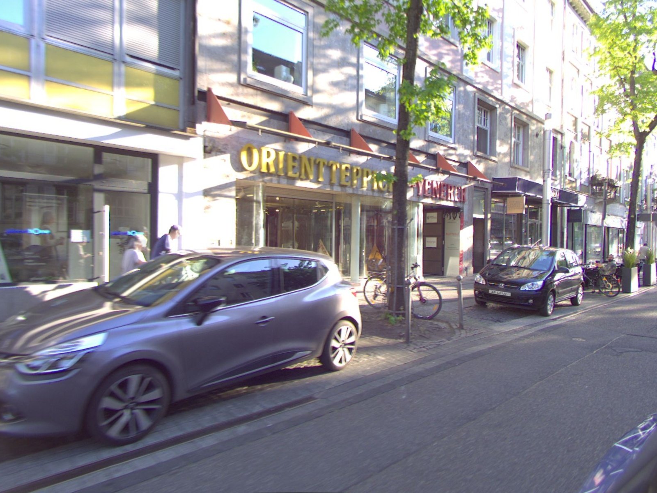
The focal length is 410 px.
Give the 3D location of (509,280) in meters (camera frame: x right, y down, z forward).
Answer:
(4.28, 0.77, 10.03)

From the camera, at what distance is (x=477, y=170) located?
54.7 feet

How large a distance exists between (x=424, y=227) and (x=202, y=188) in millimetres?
11254

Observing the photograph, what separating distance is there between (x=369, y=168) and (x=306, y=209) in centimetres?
656

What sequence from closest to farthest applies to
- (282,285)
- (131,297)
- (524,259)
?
(131,297) → (282,285) → (524,259)

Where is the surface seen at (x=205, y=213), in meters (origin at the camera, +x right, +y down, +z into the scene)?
(-2.73, -0.70, 8.81)

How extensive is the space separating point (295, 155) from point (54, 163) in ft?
19.5

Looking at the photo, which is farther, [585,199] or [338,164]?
[585,199]

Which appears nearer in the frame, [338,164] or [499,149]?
[338,164]

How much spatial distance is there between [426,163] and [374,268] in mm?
7133

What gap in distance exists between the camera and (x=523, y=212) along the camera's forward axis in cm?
2118

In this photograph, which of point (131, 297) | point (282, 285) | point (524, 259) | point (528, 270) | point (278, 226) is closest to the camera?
point (131, 297)

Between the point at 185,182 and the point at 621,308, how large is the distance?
35.0 ft

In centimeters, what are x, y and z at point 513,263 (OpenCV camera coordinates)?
(439, 40, 1009)

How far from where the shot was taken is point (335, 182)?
1162 cm

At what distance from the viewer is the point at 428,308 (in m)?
8.11

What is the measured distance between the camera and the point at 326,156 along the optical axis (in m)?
11.3

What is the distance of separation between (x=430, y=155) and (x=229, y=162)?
840cm

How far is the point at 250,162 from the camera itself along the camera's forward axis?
9.60m

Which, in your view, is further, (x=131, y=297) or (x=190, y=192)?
(x=190, y=192)

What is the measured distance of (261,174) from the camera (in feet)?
32.2

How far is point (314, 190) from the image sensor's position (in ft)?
39.5

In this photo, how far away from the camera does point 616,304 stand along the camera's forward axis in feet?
37.1
